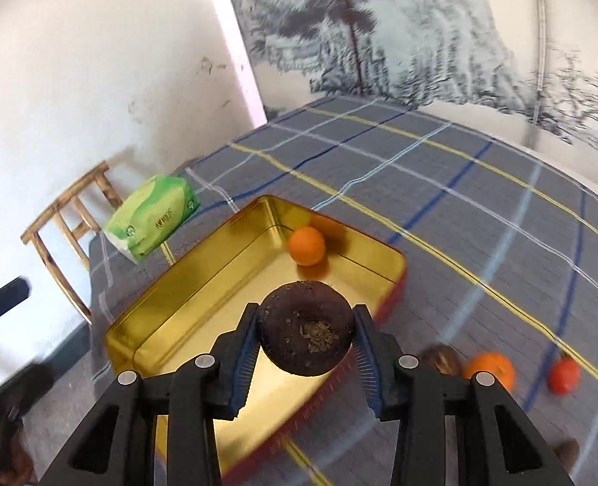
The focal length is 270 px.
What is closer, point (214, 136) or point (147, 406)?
point (147, 406)

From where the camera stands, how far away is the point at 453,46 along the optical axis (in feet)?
1.349

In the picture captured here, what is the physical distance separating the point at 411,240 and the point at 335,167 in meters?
0.178

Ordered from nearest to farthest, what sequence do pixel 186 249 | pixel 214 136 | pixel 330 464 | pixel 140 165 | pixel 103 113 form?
pixel 330 464, pixel 186 249, pixel 103 113, pixel 140 165, pixel 214 136

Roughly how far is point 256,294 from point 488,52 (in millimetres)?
665

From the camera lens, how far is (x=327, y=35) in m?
0.603

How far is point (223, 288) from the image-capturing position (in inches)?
10.72

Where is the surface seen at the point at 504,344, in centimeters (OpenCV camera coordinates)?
(17.5, 8.7, 16.6)

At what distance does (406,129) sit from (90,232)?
985 mm

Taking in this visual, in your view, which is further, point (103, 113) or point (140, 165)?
point (140, 165)

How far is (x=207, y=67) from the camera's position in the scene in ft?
2.802

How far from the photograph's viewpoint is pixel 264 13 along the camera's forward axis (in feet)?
2.128

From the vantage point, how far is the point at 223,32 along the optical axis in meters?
0.804

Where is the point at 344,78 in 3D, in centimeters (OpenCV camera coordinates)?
(13.6, -49.5, 68.5)

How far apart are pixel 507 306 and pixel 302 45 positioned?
34.05 inches

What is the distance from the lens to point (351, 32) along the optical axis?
55.2 cm

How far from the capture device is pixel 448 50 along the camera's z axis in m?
0.428

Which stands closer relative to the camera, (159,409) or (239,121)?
(159,409)

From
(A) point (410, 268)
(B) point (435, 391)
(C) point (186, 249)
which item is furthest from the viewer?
(C) point (186, 249)

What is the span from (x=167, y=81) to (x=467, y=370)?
112.7 centimetres

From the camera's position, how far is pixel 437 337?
7.49 inches

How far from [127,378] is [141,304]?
18.9 centimetres

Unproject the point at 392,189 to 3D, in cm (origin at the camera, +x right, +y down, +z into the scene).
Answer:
(12.2, -7.0, 33.1)
